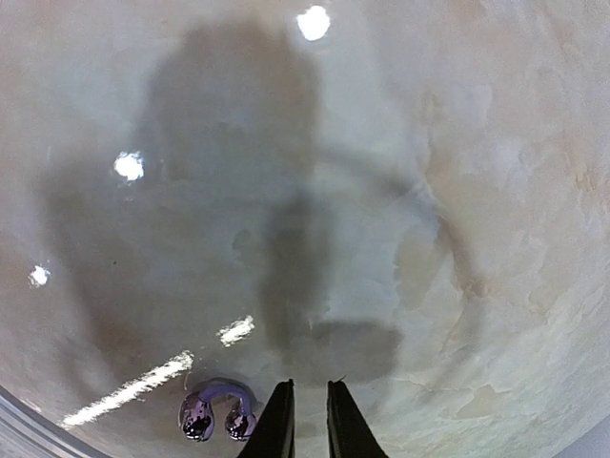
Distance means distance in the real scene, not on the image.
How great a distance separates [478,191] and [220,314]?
8.1 centimetres

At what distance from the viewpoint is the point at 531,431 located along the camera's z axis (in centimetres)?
18.4

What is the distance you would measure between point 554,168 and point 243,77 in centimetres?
9.3

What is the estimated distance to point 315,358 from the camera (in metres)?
0.10

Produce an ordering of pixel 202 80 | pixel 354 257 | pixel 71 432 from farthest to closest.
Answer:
pixel 71 432
pixel 354 257
pixel 202 80

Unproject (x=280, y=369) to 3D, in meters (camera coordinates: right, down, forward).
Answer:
(-0.009, 0.049, 0.104)

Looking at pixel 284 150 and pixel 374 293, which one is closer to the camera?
pixel 284 150

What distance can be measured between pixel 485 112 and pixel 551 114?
26mm

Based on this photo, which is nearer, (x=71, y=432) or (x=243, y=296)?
(x=243, y=296)

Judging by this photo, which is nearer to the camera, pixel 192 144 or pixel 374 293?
pixel 192 144

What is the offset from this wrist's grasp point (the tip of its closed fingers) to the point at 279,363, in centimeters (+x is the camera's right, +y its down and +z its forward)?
(-1.0, -0.7, 0.9)

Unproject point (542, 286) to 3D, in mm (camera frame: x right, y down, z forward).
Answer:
(92, 23, 102)

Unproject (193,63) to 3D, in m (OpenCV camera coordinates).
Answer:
(-0.024, -0.035, 0.061)

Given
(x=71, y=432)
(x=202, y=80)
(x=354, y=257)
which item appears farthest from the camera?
(x=71, y=432)

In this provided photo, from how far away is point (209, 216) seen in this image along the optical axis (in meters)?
0.08

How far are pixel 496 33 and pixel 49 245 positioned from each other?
0.443ft

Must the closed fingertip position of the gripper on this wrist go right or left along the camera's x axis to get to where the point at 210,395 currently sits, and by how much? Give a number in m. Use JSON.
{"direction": "left", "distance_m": 0.037}

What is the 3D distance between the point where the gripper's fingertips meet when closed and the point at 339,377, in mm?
19

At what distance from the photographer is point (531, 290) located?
102 mm

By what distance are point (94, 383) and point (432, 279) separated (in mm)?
134

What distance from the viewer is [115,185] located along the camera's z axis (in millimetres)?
70

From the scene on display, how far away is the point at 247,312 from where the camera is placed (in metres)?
0.09

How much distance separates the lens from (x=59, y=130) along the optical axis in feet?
0.20

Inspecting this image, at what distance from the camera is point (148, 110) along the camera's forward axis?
0.06 meters

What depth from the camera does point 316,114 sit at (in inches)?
2.70

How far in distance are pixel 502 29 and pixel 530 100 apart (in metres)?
0.02

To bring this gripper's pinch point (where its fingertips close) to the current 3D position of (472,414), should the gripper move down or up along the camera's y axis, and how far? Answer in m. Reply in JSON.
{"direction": "down", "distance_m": 0.050}
